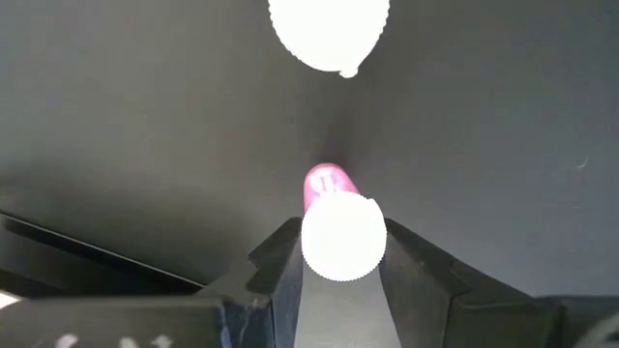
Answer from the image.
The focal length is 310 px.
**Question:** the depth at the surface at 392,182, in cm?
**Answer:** 16.1cm or so.

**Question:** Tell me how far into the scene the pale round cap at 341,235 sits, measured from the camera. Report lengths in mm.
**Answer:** Roughly 87mm from the viewpoint.

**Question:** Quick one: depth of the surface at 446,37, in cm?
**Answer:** The surface at 446,37 sits about 13.7cm away.

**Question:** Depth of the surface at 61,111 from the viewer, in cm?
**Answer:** Approximately 16.6cm.

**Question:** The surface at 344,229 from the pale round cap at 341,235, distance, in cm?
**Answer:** I get 0.2cm.

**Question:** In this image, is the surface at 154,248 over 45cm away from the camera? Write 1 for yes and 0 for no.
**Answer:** 0

